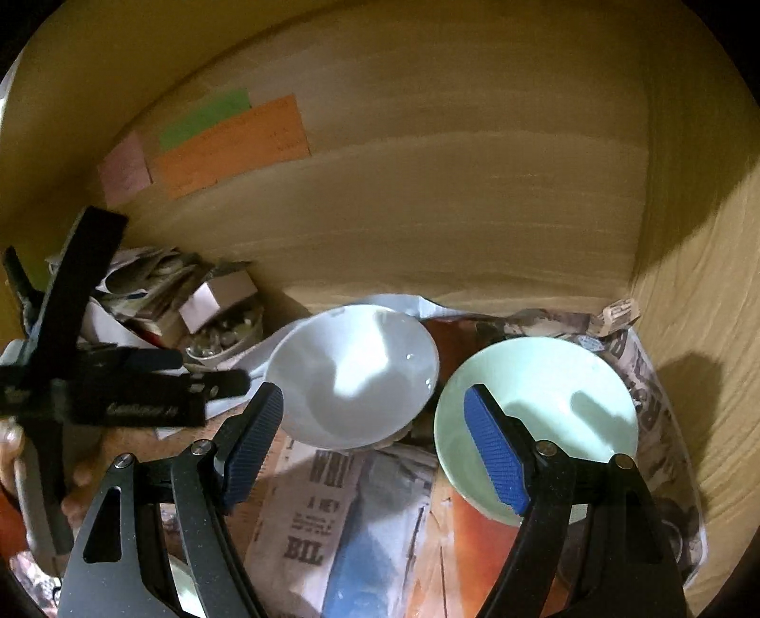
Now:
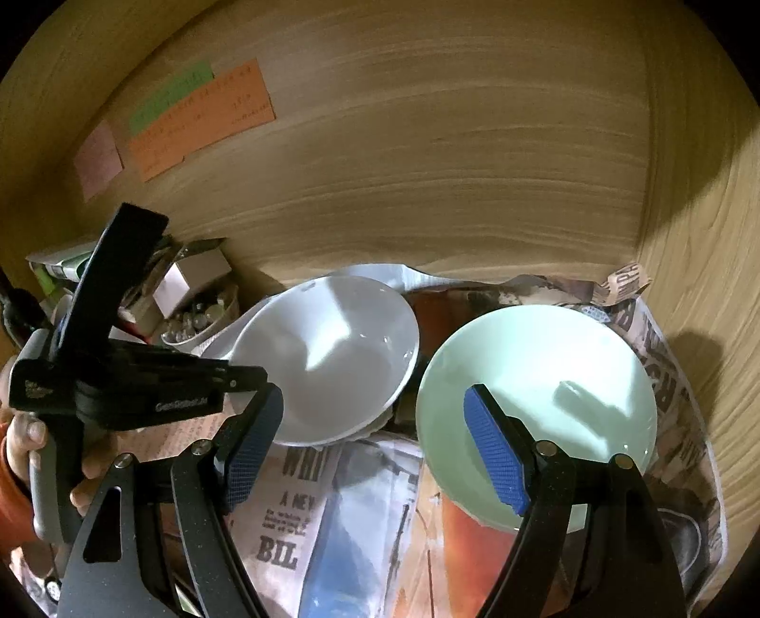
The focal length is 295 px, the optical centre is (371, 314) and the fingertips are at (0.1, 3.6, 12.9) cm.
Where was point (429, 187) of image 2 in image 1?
[446, 227]
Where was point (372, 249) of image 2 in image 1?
[391, 280]
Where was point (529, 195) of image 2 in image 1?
[535, 236]
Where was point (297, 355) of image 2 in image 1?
[326, 373]
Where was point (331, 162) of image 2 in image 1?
[359, 199]
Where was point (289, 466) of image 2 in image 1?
[315, 474]
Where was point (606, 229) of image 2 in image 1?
[604, 266]
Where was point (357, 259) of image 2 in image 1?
[378, 289]
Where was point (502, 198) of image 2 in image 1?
[510, 240]
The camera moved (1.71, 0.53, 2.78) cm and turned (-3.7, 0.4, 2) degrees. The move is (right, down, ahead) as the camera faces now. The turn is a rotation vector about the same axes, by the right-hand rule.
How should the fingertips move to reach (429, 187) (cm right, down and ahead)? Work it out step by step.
Match in image 1: (446, 227)
Lens distortion: too large to triangulate
Estimated depth: about 21.9 cm
Right of the camera: about 4.6 cm
Down from the camera: about -10.3 cm
Offset = (right, down, depth) - fingertips = (4.6, -10.3, 21.9) - (0.1, 3.6, 12.9) = (4.5, -13.9, 9.0) cm
Between the fingers? no
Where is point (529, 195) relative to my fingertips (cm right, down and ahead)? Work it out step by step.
Match in image 1: (535, 236)
Lens distortion: too large to triangulate
Estimated depth: about 20.0 cm
Right of the camera: about 12.9 cm
Down from the camera: about -9.7 cm
Offset = (right, down, depth) - fingertips = (12.9, -9.7, 20.0) - (0.1, 3.6, 12.9) = (12.8, -13.3, 7.1) cm
Between the fingers? no
